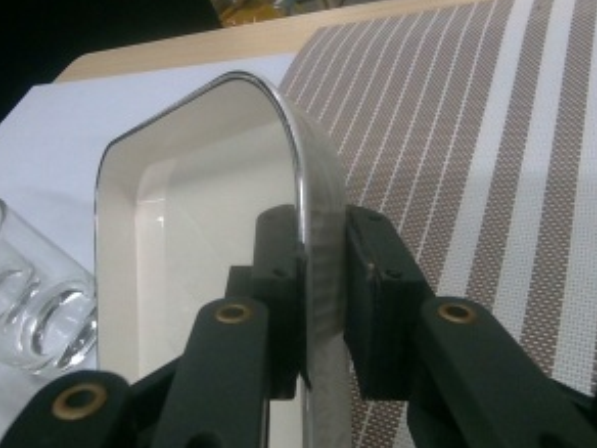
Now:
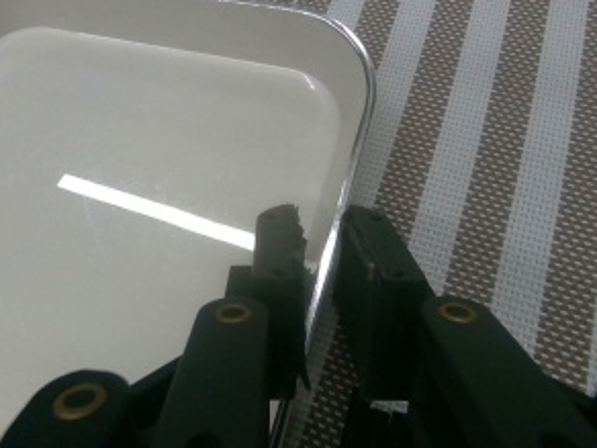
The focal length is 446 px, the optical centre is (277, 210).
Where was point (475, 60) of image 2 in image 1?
[584, 245]
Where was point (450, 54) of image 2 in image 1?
[562, 242]
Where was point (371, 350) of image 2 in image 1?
on the gripper
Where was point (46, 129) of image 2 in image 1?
hidden
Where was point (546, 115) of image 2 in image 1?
out of view
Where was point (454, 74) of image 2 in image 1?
[568, 258]
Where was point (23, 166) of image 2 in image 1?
hidden
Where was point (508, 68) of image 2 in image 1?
out of view
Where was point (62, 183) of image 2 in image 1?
hidden
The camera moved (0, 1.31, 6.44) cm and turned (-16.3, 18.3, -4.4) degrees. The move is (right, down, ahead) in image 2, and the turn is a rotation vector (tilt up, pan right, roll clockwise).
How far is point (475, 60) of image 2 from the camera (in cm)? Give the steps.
Same point in image 1: (584, 245)
Lens distortion: small
With the camera's turn undone = (584, 245) rotated by (16.3, -18.3, 4.4) degrees = (410, 136)
Shift in y = 136 − 60 = 76 px
Pixels from centre = 136 − 210 = -74 px
Depth = (focal length × move down − pixels from centre × move ahead) / shift = (446 × 1.31 − (-74) × 6.44) / 76 = (584.26 − (-476.56)) / 76 = 1060.82 / 76 = 14.0 cm
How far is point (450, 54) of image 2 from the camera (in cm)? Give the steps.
Same point in image 1: (562, 242)
Lens distortion: small
With the camera's turn undone = (562, 242) rotated by (16.3, -18.3, 4.4) degrees = (394, 131)
Shift in y = 131 − 54 = 77 px
Pixels from centre = 131 − 210 = -79 px
Depth = (focal length × move down − pixels from centre × move ahead) / shift = (446 × 1.31 − (-79) × 6.44) / 77 = (584.26 − (-508.76)) / 77 = 1093.02 / 77 = 14.2 cm
